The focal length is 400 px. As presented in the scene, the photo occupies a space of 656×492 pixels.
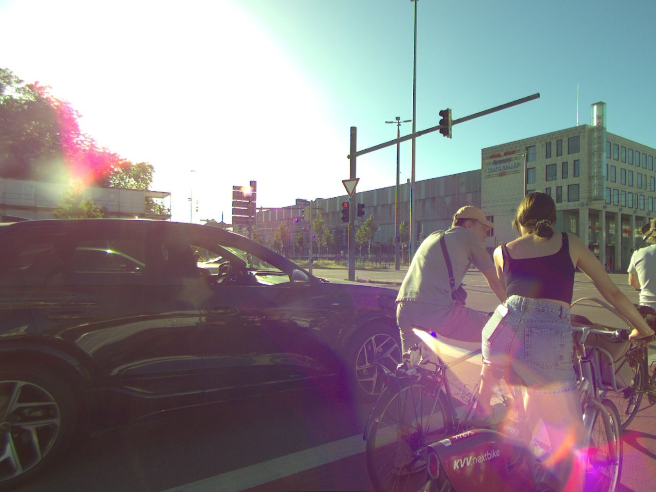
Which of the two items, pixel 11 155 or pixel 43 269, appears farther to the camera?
pixel 11 155

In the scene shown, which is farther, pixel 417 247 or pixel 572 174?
pixel 572 174

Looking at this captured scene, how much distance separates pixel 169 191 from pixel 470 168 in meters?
54.0

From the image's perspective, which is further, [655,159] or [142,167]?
[655,159]

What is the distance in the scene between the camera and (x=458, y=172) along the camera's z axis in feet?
256

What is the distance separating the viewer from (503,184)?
69908 millimetres

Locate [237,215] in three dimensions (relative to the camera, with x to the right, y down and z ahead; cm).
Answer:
(-737, -241, 3290)

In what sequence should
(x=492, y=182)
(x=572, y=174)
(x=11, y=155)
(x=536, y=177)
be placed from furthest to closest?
(x=492, y=182), (x=536, y=177), (x=572, y=174), (x=11, y=155)

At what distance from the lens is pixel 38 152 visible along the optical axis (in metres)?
53.4

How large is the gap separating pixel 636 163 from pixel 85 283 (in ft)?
287

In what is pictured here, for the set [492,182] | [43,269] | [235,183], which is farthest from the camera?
[492,182]

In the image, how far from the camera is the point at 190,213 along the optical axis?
142 ft

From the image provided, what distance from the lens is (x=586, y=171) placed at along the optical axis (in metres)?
60.3

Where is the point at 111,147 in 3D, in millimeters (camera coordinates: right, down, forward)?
(-34695, -15154, 65386)

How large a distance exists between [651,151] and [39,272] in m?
93.8

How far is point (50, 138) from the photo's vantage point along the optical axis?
1855 inches

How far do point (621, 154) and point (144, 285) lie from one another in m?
82.2

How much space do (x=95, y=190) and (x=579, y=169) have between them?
65008 mm

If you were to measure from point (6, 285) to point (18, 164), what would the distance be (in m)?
54.5

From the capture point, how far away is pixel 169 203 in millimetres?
47680

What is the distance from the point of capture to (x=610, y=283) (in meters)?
1.85

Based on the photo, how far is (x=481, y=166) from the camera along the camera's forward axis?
73667mm

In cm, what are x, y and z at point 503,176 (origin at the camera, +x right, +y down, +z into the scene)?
(3059, -1162, 6997)
